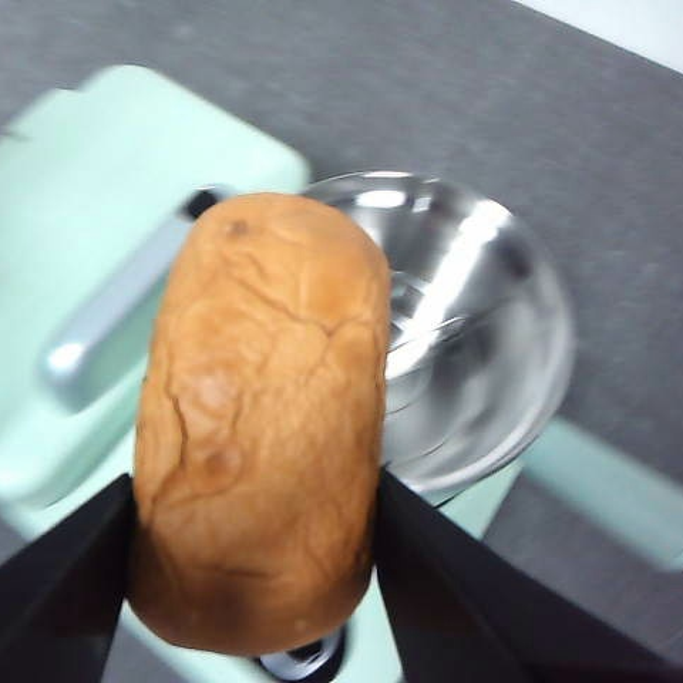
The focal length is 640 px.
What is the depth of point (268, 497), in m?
0.10
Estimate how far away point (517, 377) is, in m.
0.29
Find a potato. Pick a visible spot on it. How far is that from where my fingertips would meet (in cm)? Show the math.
Where the fingertips would meet: at (254, 493), depth ≈ 12.3 cm
Potato: at (259, 419), depth ≈ 10.3 cm
Ahead = object depth - fingertip depth = 10.3 - 12.3 = -2.0 cm
Right of the fingertips ≈ 0.1 cm
Down from the fingertips ≈ -1.7 cm
Distance = √(ahead² + right² + down²) = √((-2.0)² + 0.1² + (-1.7)²) = 2.6 cm
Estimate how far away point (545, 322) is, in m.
0.29
